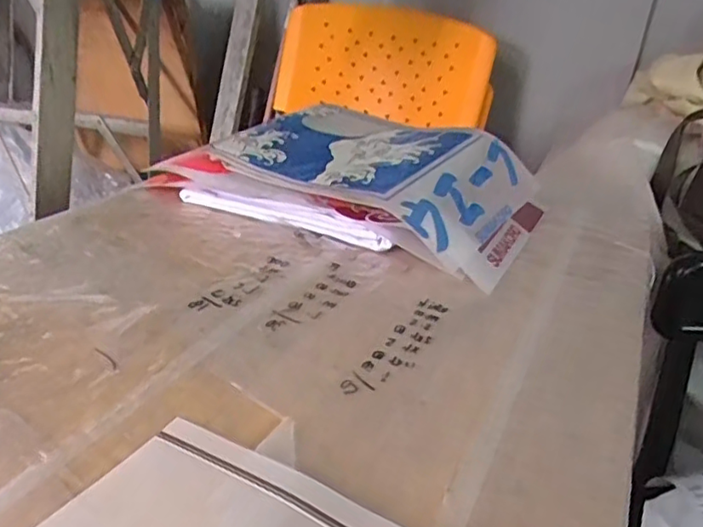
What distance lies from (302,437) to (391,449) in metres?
0.052

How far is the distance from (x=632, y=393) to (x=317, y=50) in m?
1.140

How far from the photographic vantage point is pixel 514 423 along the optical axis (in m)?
0.382

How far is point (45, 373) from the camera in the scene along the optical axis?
0.391 m

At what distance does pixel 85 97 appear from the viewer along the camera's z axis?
5.506 feet

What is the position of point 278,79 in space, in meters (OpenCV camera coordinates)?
(-0.172, -0.436, 1.432)

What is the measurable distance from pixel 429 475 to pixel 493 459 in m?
0.042

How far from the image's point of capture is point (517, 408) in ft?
1.302

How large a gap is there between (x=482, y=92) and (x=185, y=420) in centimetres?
104.0

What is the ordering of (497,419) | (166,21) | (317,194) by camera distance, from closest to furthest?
(497,419) → (317,194) → (166,21)

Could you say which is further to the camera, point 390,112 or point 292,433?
point 390,112

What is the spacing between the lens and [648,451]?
866mm

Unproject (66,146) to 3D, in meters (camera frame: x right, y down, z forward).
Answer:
(-0.539, -0.222, 1.147)

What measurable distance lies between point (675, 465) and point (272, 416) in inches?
29.17

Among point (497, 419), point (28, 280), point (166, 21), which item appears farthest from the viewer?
point (166, 21)

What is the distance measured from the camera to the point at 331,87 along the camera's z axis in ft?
4.559

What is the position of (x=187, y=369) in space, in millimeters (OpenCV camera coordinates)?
(-111, 72, 410)

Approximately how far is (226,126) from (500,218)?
0.911 metres

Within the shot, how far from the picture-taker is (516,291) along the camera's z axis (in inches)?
21.68

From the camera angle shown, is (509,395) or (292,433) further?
(509,395)

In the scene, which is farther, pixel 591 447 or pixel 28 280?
pixel 28 280

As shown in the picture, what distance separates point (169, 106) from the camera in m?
1.489

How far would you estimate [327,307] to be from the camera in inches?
19.55
